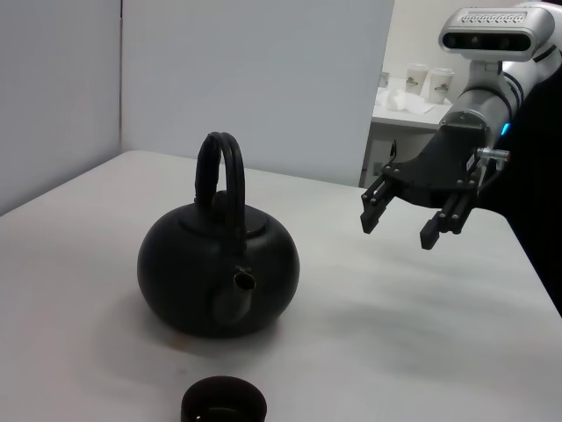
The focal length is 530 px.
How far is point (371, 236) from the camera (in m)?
0.66
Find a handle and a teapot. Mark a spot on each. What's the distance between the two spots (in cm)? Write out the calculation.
Handle: pixel (217, 142), depth: about 40.3 cm
Teapot: pixel (219, 267), depth: about 38.9 cm
Gap in the image plane: about 9.3 cm
Depth gap = 40.3 - 38.9 = 1.4 cm
Distance = sqrt(gap in the image plane^2 + depth gap^2) = sqrt(9.3^2 + 1.4^2) = 9.4 cm
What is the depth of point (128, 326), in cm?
43.2
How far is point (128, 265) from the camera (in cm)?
52.3
